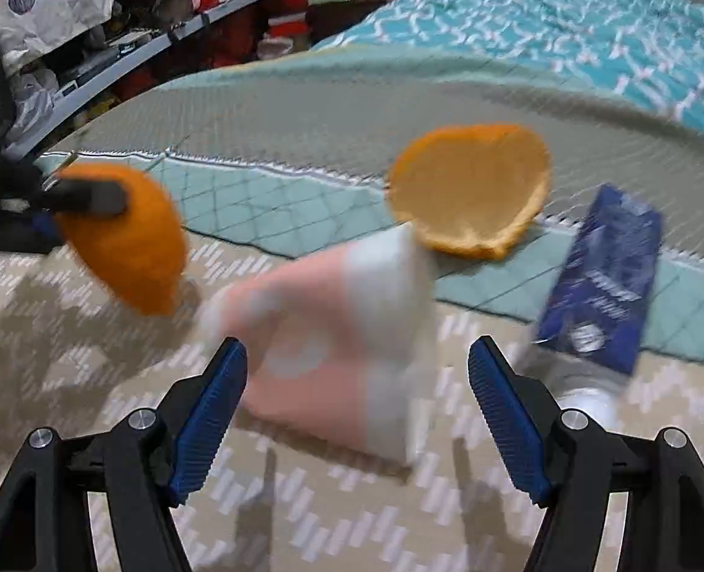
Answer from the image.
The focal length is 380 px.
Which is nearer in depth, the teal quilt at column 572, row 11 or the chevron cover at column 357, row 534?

the chevron cover

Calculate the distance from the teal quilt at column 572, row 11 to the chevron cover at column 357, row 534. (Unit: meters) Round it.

1.29 meters

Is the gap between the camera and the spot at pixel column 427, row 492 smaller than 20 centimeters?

yep

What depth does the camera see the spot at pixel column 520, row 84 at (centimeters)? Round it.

37 centimeters

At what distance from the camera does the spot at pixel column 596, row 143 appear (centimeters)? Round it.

29 centimeters

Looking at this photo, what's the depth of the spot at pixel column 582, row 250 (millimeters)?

145 millimeters

